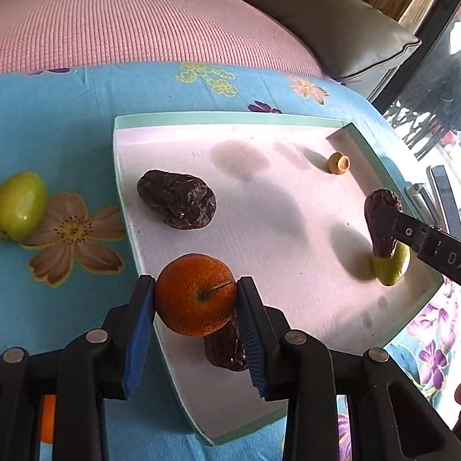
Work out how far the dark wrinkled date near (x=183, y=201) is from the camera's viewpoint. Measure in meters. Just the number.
0.179

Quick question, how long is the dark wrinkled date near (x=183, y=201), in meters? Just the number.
0.053

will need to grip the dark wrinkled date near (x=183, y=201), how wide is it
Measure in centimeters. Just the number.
3.6

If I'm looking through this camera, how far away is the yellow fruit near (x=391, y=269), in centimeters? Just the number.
20.1

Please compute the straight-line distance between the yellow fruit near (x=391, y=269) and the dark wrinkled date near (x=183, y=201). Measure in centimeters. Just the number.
19.1

